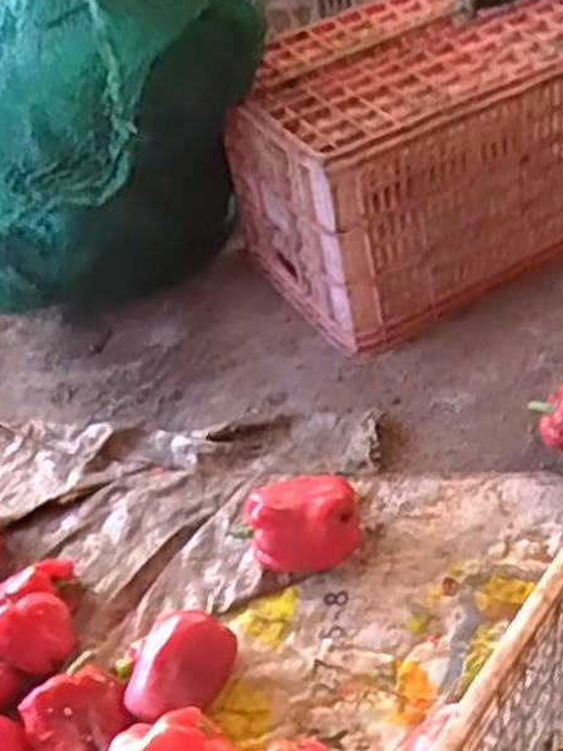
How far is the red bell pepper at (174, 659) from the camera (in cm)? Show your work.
Opposite edges: (133, 660), (235, 660)
True size ~ 10.1 cm
Apparent size = 235 - 133 = 102 px
Focal length ~ 950 px
Depth = focal length * true size / apparent size = 950 * 10.1 / 102 = 94.1 cm
